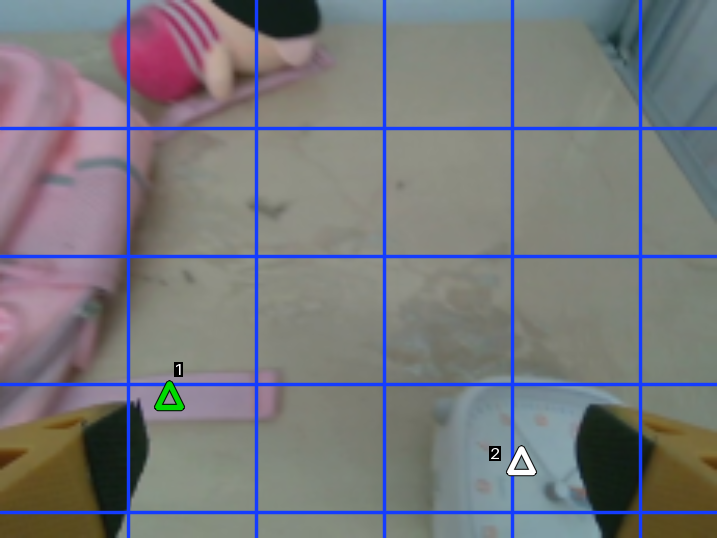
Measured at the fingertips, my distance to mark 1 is 7.1 inches.
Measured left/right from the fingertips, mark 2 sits 2.5 inches to the right.
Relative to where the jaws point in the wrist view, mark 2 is 2.8 inches down.
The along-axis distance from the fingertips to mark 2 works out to 2.1 inches.
